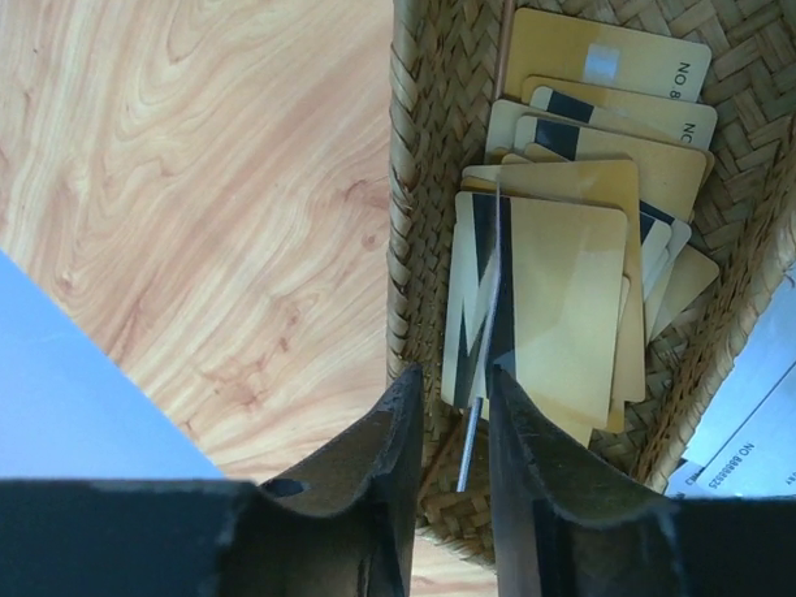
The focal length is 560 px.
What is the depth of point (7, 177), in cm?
31.9
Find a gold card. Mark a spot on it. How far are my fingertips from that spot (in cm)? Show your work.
Where the fingertips would meet: at (457, 376), depth ≈ 14.9 cm
Gold card: at (676, 121), depth ≈ 14.7 cm
Forward = object depth - fingertip depth = 14.7 - 14.9 = -0.2 cm
Right of the fingertips ≈ 5.8 cm
Down from the fingertips ≈ -6.7 cm
Distance = √(forward² + right² + down²) = √((-0.2)² + 5.8² + (-6.7)²) = 8.9 cm
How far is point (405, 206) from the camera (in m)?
0.13
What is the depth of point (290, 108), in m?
0.21
